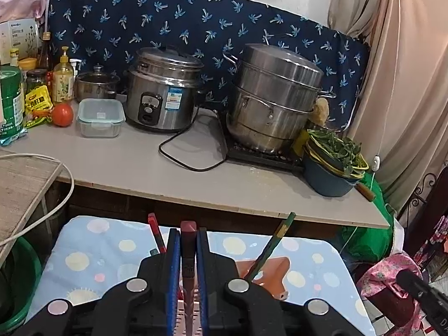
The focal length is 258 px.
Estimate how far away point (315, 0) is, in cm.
92.3
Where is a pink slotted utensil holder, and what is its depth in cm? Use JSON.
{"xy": [265, 271], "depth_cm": 36.3}
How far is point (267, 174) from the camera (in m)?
0.801
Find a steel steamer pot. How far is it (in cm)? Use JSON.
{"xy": [275, 98], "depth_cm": 70.1}
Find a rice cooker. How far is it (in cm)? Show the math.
Pixel: (164, 89)
Edges: (156, 132), (168, 51)
Apparent size = √((168 - 156)² + (132 - 51)²) = 82 px
Real size ≈ 26.7 cm
Distance from the camera = focal length · real size / apparent size = 258 · 26.7 / 82 = 84.0 cm
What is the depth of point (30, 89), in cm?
75.7
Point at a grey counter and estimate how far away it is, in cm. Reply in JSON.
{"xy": [145, 164], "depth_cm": 69.2}
